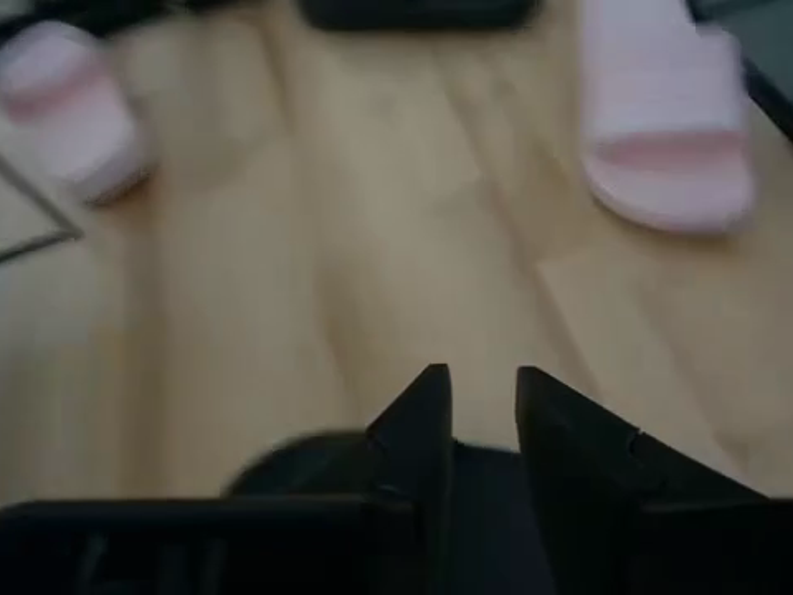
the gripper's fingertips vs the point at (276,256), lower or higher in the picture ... lower
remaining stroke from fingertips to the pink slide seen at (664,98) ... 0.26 m
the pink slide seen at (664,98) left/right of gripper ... right
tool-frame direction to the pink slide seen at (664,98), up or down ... up
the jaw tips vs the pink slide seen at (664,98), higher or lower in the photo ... lower
